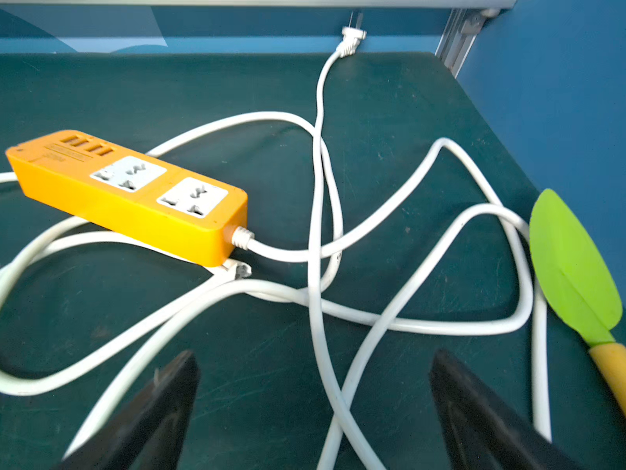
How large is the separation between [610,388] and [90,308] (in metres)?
0.337

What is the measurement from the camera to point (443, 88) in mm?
352

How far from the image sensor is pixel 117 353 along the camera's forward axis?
0.528 ft

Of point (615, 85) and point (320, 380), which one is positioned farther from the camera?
point (615, 85)

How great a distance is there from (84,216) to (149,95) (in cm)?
17.7

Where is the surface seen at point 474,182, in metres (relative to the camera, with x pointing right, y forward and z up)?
(0.159, 0.260, 0.049)

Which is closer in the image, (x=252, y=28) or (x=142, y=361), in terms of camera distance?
(x=142, y=361)

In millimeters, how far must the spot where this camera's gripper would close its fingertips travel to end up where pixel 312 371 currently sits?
74

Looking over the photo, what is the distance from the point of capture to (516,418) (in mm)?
69

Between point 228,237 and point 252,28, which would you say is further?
point 252,28

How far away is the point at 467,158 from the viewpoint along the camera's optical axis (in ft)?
0.853

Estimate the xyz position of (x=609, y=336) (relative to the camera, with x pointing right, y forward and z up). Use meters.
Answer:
(0.200, 0.184, -0.063)

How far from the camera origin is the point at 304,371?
164mm

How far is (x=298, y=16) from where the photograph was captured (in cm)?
32.9

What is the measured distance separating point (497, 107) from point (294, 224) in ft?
0.983

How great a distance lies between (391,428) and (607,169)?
263 millimetres

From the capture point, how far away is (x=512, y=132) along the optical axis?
30.6 cm

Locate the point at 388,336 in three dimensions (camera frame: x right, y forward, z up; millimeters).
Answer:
(50, 178, -61)

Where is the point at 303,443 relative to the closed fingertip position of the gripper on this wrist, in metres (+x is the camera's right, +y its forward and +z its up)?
(-0.004, 0.050, -0.058)

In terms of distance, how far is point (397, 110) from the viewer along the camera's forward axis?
31.3 cm

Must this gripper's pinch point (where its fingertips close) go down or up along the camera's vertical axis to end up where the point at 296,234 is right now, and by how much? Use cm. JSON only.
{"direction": "up", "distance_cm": 4.7}

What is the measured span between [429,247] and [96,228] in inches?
10.27

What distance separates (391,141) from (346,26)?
7.29 inches

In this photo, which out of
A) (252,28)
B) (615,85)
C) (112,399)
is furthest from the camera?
(252,28)

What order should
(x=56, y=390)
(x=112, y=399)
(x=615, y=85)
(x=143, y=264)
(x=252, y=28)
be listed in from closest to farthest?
(x=112, y=399) < (x=56, y=390) < (x=143, y=264) < (x=615, y=85) < (x=252, y=28)

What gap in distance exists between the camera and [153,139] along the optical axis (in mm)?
255

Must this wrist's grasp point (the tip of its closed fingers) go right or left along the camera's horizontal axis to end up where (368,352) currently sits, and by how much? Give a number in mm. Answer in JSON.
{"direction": "right", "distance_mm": 35}
